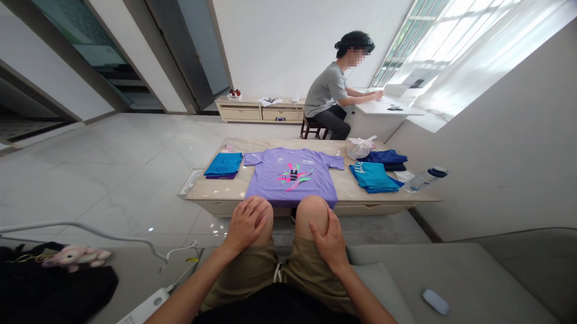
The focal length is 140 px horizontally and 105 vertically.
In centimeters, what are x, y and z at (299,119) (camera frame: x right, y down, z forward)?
(21.4, -94.6, 231.8)

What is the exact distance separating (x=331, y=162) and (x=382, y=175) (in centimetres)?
29.9

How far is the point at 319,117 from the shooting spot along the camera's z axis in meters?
1.428

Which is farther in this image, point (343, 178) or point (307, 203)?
point (343, 178)

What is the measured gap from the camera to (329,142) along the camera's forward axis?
3.741 ft

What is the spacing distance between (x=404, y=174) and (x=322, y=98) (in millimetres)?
1120

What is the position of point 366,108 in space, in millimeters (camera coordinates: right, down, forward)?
(681, -610, 1184)

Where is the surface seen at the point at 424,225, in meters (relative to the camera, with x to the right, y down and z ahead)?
(1.035, 0.629, 1.047)

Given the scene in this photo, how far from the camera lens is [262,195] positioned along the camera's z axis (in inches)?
27.80

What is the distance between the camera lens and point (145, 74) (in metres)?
2.165

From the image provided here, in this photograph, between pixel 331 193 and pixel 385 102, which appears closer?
pixel 331 193

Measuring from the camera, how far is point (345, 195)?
738 mm

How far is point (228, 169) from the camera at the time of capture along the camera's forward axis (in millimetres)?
811

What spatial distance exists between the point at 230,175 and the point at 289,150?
18.51 inches

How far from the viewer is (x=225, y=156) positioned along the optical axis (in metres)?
0.928

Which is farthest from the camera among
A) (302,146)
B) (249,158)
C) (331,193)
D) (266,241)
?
(302,146)

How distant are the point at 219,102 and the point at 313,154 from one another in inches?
74.64

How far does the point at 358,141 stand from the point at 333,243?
0.819 meters

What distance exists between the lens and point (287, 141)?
116.0 cm

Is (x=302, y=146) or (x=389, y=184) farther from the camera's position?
(x=302, y=146)

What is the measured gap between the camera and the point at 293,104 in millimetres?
2084

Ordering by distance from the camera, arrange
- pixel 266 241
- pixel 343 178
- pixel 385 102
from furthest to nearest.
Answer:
pixel 385 102, pixel 343 178, pixel 266 241

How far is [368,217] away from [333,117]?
1.202 meters
